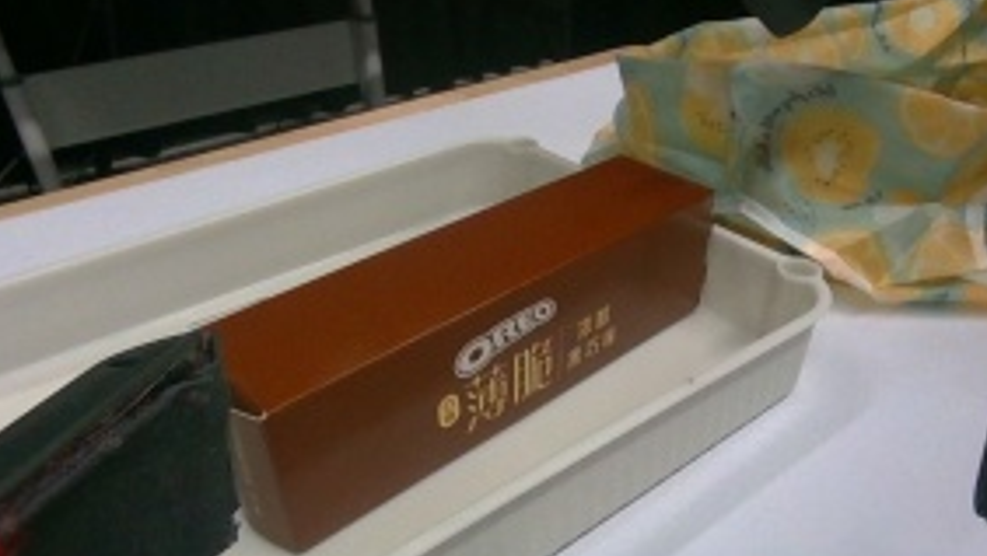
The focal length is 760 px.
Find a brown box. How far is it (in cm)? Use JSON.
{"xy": [397, 358], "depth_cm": 21.1}
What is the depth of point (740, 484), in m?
0.242
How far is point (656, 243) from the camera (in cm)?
27.4
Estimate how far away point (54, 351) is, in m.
0.292
